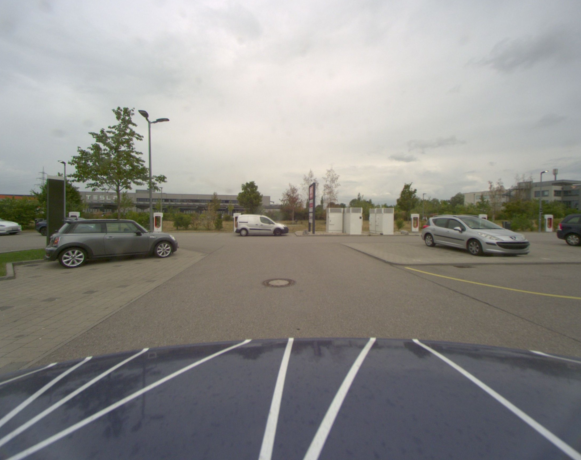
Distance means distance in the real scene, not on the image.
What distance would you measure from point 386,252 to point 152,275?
9028 millimetres

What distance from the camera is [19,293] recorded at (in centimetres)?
540

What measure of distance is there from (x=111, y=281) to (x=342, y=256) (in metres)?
7.42

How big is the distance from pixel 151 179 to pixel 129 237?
361 cm

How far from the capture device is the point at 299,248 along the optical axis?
1187 centimetres

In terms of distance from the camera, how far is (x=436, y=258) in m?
9.35

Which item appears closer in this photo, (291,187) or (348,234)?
(348,234)

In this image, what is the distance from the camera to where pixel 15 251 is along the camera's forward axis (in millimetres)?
10804

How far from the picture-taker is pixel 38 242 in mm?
14797

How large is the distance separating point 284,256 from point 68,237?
6723 millimetres

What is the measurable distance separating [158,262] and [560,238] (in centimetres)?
1908

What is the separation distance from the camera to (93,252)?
7.44 meters

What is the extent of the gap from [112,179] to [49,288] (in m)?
5.40

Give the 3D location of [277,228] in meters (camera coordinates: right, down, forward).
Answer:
(-1.06, -0.17, 19.62)

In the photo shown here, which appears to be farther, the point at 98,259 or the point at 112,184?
the point at 112,184

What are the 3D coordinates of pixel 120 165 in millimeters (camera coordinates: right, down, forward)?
(-7347, -2797, 10392)

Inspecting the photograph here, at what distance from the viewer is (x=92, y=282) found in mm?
6281

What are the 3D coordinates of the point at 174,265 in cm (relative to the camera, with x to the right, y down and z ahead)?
(-392, 120, 833)

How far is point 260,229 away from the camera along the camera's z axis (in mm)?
19533

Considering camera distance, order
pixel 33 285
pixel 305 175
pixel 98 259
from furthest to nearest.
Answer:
pixel 305 175, pixel 98 259, pixel 33 285

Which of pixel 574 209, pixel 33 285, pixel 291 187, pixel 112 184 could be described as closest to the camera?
pixel 33 285

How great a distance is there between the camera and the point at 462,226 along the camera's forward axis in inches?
383
